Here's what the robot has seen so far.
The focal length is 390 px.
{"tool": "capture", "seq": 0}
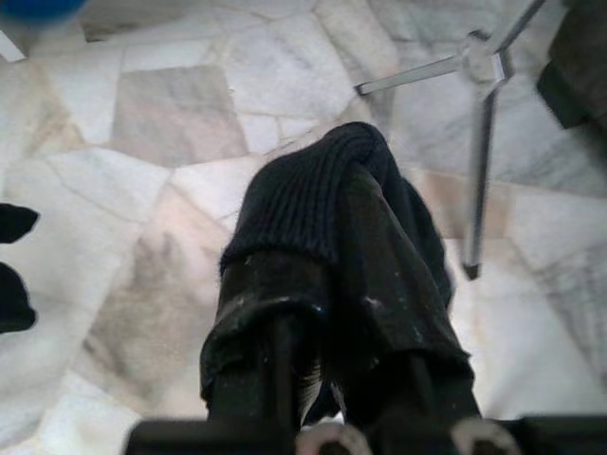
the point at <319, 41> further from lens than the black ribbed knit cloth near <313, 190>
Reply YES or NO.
YES.
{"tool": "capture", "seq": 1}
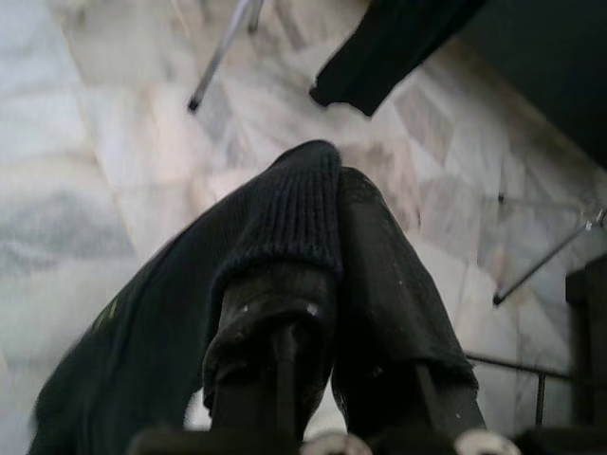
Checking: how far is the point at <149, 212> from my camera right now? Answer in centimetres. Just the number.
77.0
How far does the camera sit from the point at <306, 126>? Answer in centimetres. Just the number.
105.0
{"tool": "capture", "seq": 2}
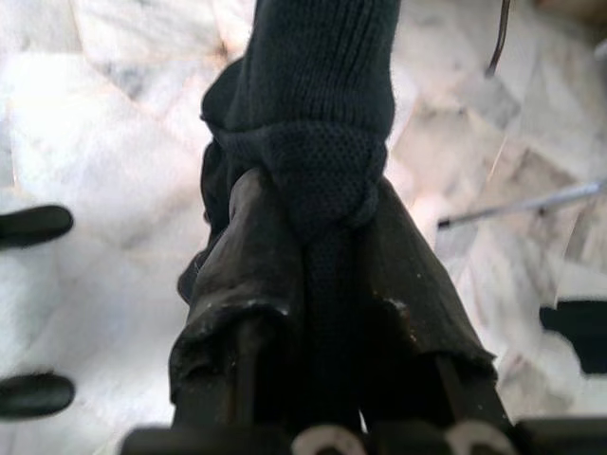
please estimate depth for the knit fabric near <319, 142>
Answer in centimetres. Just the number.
6.1
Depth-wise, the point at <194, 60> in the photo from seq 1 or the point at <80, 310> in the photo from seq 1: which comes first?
point at <80, 310> in the photo from seq 1
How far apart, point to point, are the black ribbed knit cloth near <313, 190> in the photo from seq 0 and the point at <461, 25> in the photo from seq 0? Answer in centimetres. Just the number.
97.9
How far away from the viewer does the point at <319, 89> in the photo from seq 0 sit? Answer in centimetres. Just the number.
80.8
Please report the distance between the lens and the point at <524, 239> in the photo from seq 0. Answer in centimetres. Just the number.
70.0
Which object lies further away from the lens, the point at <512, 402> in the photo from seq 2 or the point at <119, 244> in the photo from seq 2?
point at <512, 402> in the photo from seq 2
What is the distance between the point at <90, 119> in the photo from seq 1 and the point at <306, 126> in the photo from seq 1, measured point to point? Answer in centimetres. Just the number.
52.2
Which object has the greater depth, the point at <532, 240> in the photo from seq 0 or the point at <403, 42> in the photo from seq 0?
point at <403, 42> in the photo from seq 0
